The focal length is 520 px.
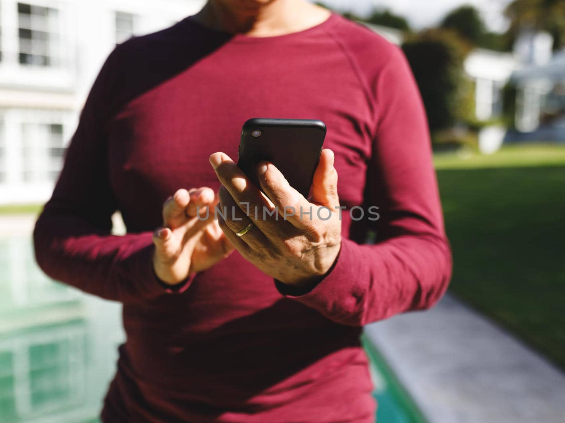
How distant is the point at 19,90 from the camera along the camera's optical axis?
14.6m

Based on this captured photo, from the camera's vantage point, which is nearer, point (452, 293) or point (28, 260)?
point (452, 293)

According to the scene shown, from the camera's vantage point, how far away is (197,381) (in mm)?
1136

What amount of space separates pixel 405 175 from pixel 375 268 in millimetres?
271

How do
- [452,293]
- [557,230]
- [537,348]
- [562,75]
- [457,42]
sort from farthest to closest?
[562,75] > [457,42] > [557,230] > [452,293] > [537,348]

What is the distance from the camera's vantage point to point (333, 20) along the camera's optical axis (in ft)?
4.21

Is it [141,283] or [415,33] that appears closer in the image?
[141,283]

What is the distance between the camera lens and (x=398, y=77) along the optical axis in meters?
1.21

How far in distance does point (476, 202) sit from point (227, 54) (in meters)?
8.79

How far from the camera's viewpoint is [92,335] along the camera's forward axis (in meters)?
5.33

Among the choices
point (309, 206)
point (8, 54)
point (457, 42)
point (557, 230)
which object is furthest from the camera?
point (457, 42)

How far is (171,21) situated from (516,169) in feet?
37.1

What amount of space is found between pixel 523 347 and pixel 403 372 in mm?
1075

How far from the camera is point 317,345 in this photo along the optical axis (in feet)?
3.77

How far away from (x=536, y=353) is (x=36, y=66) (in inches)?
596

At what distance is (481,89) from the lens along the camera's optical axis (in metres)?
29.4

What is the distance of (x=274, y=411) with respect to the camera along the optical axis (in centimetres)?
112

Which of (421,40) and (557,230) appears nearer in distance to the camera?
(557,230)

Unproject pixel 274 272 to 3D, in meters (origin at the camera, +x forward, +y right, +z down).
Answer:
(0.87, -0.01, 0.10)

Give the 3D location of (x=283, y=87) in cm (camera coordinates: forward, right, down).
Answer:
(116, 0, -27)

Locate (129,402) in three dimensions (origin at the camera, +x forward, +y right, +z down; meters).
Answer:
(1.21, -0.35, 0.44)

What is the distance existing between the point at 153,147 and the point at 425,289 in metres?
0.66

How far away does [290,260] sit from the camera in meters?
0.83
